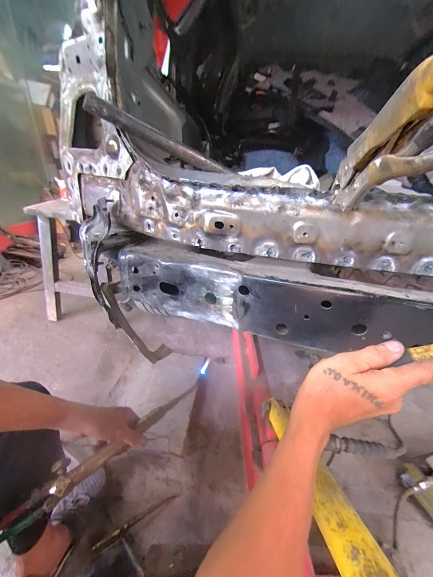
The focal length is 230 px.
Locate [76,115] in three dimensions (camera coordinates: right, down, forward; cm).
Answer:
(-31.0, -38.5, 51.3)

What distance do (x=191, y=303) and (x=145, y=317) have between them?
108.0cm

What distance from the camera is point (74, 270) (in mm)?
1734

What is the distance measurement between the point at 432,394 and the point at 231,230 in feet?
4.188

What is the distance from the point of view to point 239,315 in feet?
1.303

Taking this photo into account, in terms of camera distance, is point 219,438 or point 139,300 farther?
point 219,438

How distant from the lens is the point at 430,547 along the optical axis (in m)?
0.602

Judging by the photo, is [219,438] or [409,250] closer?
[409,250]

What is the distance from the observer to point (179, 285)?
0.412m

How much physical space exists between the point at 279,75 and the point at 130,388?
1.899m

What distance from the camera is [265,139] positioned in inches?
59.10

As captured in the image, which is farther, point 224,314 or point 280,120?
point 280,120

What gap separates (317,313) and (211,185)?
0.802 feet

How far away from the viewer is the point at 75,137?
1.877 ft

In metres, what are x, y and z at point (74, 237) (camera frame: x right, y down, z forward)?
(-1.247, -0.447, 2.025)

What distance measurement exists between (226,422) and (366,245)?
31.15 inches

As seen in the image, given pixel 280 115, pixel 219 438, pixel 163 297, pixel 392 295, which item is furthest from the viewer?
pixel 280 115

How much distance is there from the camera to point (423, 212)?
29.9 centimetres

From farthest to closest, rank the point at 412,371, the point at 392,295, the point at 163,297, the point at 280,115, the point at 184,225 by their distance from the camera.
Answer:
1. the point at 280,115
2. the point at 163,297
3. the point at 184,225
4. the point at 392,295
5. the point at 412,371

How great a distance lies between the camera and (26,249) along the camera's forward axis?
1702 millimetres

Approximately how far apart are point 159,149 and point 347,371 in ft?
1.453

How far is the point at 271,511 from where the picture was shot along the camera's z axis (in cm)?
21.9

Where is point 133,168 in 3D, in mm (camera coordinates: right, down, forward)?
(-143, -207, 397)
